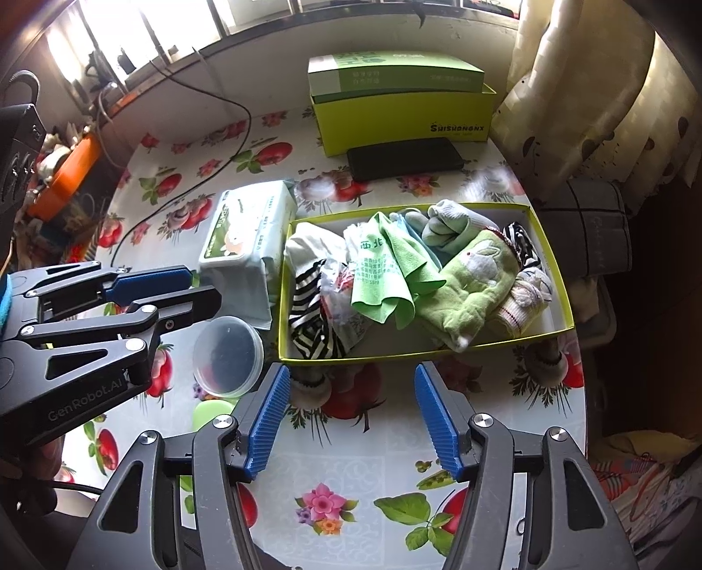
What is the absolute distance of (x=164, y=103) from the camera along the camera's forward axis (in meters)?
0.365

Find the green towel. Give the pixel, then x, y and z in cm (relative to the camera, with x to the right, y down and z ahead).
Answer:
[386,280], at (2.7, -1.3, 19.7)

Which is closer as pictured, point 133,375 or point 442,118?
point 133,375

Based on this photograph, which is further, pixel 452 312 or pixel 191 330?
pixel 191 330

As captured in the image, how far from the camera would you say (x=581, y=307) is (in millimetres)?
459

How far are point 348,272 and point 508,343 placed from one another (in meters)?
0.151

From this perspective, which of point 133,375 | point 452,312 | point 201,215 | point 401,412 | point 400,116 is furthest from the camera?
point 201,215

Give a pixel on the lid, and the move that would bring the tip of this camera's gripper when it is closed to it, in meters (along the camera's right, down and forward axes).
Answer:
(228, 355), offset (-0.103, 0.012, 0.077)

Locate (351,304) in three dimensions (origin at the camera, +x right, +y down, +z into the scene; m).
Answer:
(0.001, 0.005, 0.200)

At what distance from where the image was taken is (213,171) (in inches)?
16.46

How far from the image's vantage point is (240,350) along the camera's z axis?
20.7 centimetres

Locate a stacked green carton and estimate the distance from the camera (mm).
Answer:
[404, 109], 309 mm

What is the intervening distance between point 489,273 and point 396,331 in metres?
0.099

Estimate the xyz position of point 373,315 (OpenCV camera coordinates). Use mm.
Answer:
(17, 13, 204)

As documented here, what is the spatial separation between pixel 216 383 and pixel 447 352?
193mm

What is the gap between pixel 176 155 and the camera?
1.544ft

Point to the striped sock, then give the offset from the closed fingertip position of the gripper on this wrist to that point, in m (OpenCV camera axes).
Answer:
(309, 315), offset (-0.036, -0.021, 0.099)

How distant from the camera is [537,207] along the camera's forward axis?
0.387 m

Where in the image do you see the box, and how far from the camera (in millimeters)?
[549,258], 232 millimeters

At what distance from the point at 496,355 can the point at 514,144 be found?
0.353 metres

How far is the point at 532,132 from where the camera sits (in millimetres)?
300

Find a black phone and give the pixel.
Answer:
[406, 158]

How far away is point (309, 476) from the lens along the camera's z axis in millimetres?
212
